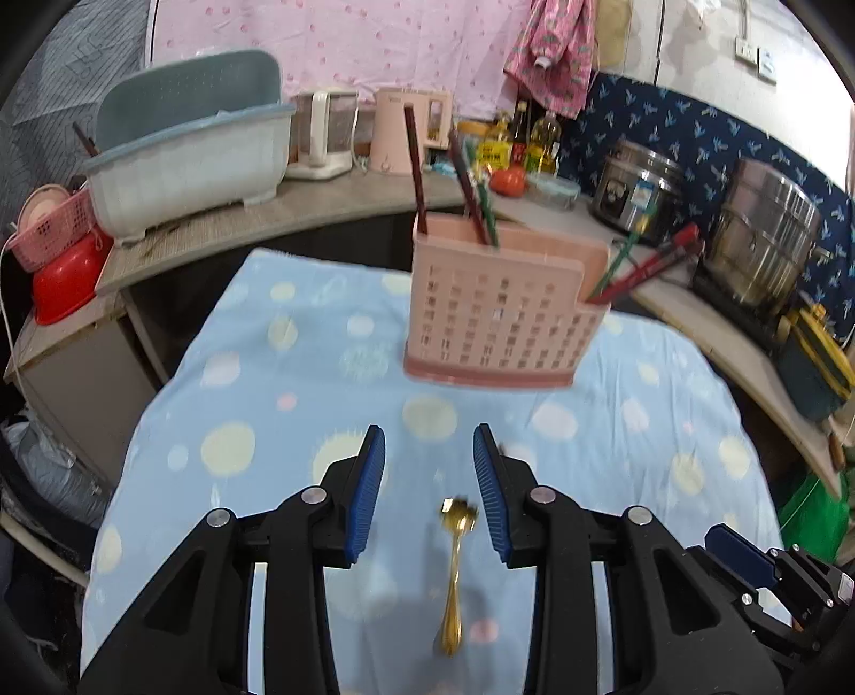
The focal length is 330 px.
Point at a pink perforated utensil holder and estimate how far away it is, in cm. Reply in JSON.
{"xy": [503, 317], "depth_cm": 27.3}
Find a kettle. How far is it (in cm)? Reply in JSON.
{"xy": [325, 119], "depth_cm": 55.3}
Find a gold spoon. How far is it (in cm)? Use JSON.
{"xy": [458, 517], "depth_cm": 21.6}
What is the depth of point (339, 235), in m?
0.55
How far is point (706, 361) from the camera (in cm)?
42.5
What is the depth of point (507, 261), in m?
0.24
